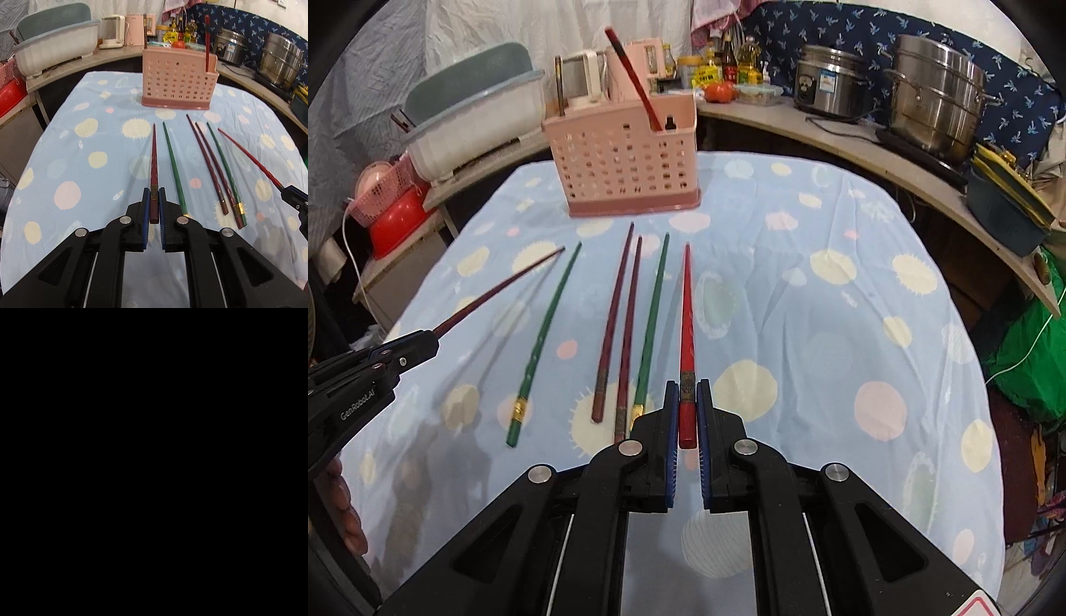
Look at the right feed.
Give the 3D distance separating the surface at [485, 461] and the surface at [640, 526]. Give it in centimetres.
12.8 cm
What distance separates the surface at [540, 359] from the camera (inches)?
8.9 in
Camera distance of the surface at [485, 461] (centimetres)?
16.4 cm
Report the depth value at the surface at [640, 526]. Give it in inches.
5.7 in
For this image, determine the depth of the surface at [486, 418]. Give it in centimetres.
18.7 cm
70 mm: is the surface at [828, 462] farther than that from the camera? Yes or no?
yes
